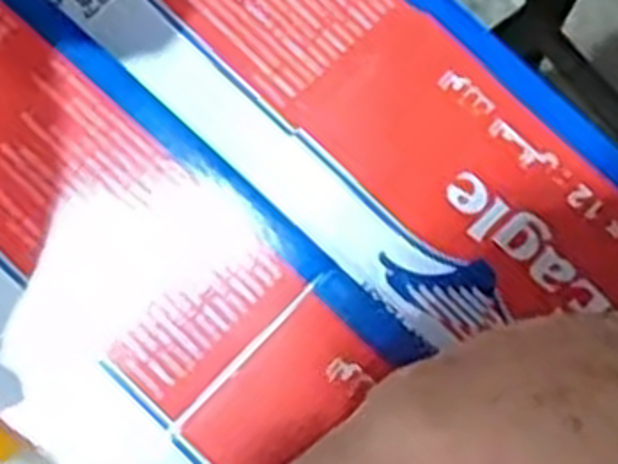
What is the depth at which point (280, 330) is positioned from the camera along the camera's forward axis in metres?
0.287

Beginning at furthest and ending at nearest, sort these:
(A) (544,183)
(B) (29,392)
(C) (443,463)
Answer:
(A) (544,183) > (B) (29,392) > (C) (443,463)

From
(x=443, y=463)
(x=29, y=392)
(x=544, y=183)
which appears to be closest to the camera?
(x=443, y=463)

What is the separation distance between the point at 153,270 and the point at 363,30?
79 mm

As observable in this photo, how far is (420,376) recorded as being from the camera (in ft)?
0.758

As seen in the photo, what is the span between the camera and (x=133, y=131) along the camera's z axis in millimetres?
299

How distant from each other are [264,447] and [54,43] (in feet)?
0.360

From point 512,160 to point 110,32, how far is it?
0.103 m

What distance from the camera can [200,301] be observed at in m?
0.289

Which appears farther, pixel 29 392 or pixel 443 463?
pixel 29 392

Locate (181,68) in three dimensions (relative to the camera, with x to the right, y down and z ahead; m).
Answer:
(-0.031, -0.040, 0.307)

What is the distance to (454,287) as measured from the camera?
0.295m

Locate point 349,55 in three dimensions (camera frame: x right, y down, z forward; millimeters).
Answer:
(10, -43, 310)

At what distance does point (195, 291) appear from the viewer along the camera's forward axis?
28.9cm

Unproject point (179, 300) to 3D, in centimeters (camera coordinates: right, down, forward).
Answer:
(-3.0, 1.5, 28.9)

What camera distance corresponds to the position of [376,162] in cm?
30.4

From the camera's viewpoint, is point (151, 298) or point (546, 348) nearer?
point (546, 348)

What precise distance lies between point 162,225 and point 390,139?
59 mm

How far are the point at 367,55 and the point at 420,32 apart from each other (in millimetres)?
14

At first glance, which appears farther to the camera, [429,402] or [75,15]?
[75,15]

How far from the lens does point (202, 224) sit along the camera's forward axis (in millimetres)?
293

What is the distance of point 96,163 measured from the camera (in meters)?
0.296
